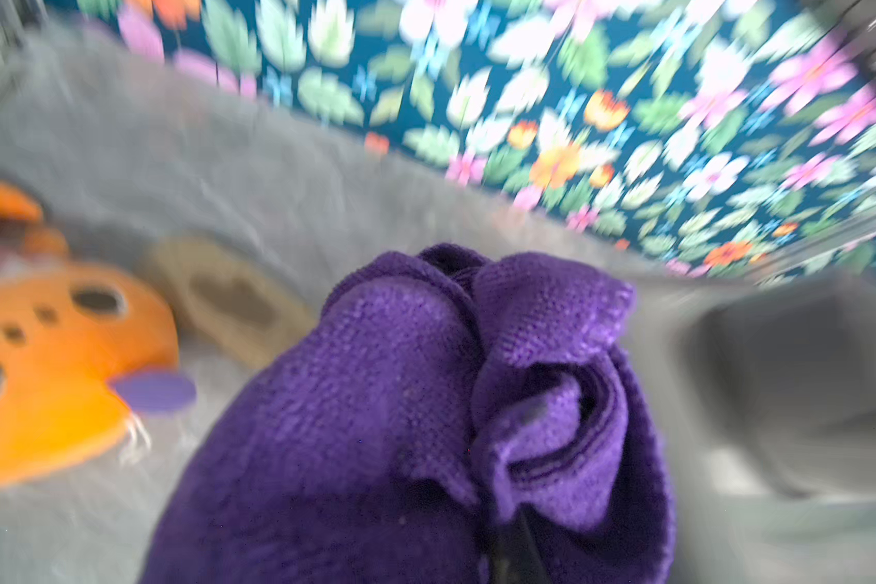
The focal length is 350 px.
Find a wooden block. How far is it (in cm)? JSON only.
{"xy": [225, 301], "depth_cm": 27.9}
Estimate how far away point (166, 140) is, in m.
0.347
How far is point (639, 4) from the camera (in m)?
0.360
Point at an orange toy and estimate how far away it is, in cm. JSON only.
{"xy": [88, 328], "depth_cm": 19.0}
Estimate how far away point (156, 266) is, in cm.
27.1
